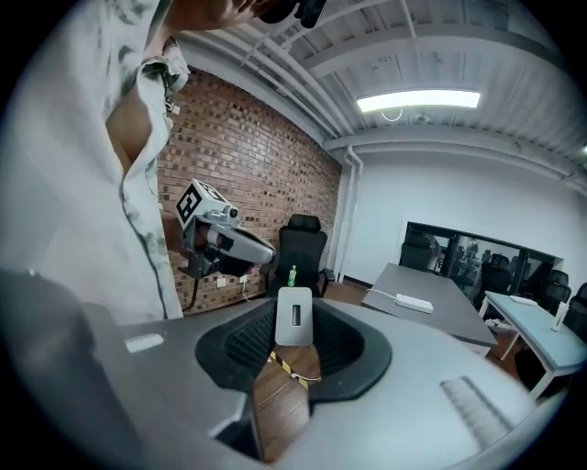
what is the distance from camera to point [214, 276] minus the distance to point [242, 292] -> -0.25 m
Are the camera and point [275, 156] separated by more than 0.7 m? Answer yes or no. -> yes
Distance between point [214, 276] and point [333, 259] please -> 2.16 m
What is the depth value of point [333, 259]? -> 2.69 m
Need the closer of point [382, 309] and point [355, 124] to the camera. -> point [382, 309]
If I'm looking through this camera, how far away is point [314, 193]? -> 2.04 m
